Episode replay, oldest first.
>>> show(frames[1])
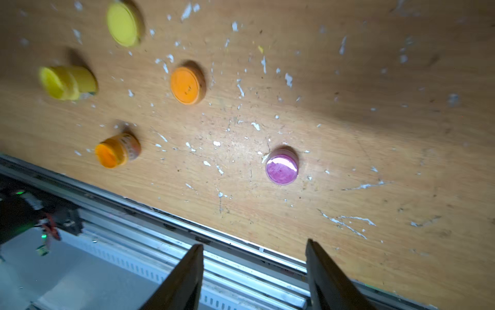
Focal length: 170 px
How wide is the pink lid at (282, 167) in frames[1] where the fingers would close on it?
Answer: ~0.032 meters
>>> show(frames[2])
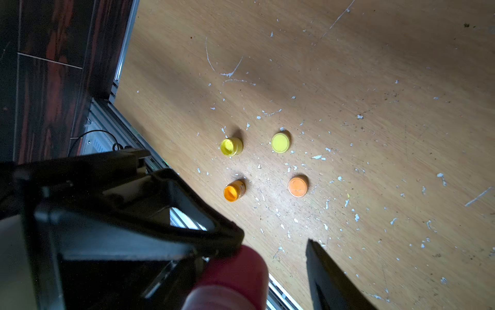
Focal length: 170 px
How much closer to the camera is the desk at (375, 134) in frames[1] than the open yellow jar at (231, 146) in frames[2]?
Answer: 0.176 meters
